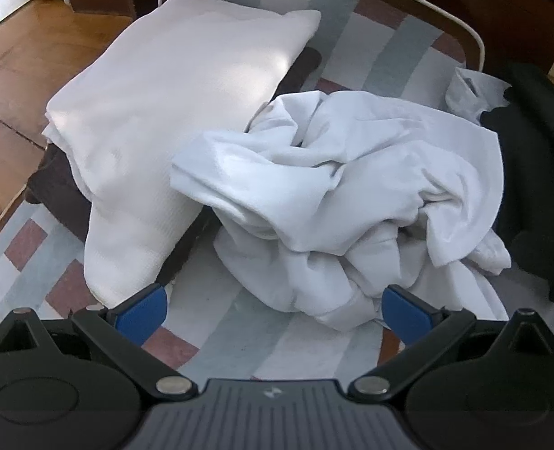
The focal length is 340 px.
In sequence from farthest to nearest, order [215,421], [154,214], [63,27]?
[63,27] > [154,214] > [215,421]

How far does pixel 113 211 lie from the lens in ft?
1.009

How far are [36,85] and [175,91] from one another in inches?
19.48

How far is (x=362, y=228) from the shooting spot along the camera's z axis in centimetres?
31.2

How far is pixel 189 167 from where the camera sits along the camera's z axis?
297 mm

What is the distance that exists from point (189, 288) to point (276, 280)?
0.338ft

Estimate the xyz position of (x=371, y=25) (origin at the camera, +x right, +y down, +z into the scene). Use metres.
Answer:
(0.147, -0.309, 0.448)

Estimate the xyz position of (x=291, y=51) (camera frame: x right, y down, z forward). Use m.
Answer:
(0.021, -0.234, 0.417)

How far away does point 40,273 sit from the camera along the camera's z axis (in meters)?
0.359

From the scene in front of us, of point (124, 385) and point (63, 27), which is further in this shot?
point (63, 27)

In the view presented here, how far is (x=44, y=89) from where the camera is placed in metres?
0.559

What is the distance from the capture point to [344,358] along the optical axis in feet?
1.159

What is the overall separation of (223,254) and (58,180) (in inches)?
9.63

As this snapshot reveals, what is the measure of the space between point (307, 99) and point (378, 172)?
12.1cm

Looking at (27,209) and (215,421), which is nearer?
(215,421)

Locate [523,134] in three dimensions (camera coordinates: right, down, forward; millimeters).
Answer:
(328, -119, 353)

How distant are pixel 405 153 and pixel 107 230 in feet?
1.008

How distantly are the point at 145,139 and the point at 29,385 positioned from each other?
0.308 meters

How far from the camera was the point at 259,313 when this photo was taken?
1.225 feet

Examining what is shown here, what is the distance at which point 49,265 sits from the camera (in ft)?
1.200

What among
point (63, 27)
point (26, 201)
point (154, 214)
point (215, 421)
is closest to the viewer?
point (215, 421)

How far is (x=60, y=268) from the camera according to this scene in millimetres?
366
